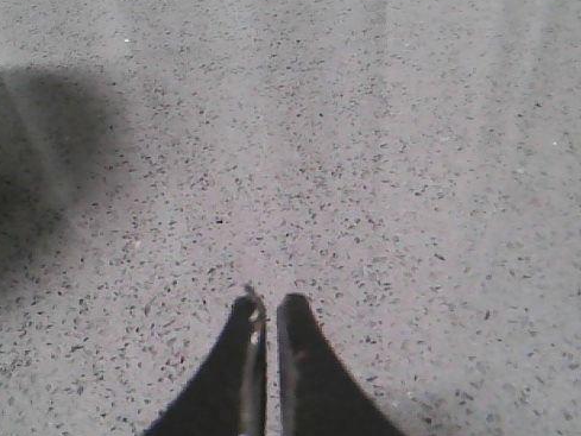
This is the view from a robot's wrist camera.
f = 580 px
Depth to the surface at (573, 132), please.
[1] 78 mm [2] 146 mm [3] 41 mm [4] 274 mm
[4] 274 mm
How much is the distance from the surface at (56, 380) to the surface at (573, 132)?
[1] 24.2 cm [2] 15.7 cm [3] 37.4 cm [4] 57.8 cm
[1] 24.2 cm
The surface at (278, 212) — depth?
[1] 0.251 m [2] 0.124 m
[1] 0.251 m
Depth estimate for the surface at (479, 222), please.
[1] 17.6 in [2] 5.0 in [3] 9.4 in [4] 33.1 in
[3] 9.4 in
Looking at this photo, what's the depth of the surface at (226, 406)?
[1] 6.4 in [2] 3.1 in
[2] 3.1 in
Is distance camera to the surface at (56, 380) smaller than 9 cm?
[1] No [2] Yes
[1] No
